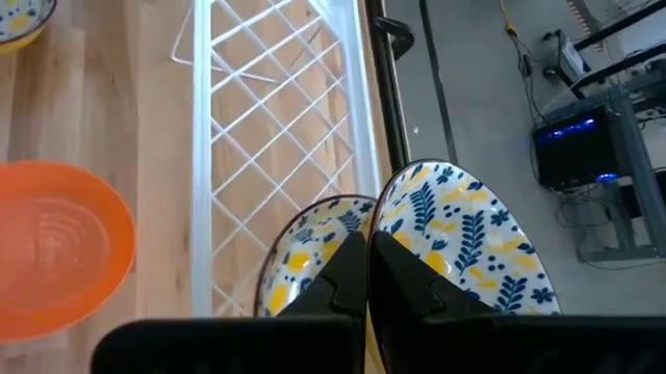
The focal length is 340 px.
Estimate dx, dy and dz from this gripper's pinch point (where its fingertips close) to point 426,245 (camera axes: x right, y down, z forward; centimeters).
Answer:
(2.8, 0.8, 4.3)

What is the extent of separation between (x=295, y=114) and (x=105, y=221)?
9.17 inches

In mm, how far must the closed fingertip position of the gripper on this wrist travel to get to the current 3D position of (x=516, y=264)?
87

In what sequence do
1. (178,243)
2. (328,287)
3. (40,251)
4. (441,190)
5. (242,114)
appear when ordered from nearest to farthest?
(328,287)
(441,190)
(40,251)
(178,243)
(242,114)

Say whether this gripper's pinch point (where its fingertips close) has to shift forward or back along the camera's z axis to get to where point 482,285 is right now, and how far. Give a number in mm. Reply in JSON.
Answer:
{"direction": "forward", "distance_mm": 46}

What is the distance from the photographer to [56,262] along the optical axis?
0.851ft

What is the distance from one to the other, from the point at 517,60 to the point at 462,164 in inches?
60.55

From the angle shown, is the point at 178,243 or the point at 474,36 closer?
the point at 178,243

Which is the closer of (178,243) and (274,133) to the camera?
(178,243)

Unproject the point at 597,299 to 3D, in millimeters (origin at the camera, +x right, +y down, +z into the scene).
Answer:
(2047, 896, 2656)

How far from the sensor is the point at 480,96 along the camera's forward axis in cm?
251.7

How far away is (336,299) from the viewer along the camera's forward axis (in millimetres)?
63

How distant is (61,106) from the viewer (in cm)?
28.8

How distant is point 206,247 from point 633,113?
3.16 m

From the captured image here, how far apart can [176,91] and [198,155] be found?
0.19 m

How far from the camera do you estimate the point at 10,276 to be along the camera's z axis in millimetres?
244

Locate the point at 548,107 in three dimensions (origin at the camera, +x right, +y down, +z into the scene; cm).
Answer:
(194.8, -74.3, 312.8)

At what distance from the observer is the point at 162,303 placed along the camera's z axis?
0.29 metres

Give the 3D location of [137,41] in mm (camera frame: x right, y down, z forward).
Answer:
(-203, -147, 337)

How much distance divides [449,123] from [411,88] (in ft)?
1.17

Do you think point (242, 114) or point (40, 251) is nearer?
point (40, 251)

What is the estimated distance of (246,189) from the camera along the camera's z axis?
0.36 m

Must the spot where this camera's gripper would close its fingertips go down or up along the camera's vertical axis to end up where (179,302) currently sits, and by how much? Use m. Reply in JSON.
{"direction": "down", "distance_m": 0.085}

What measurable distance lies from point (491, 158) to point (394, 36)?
2053mm

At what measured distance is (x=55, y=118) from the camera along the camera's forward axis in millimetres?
283

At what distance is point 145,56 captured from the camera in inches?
13.27

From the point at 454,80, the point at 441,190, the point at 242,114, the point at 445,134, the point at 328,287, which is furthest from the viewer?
the point at 454,80
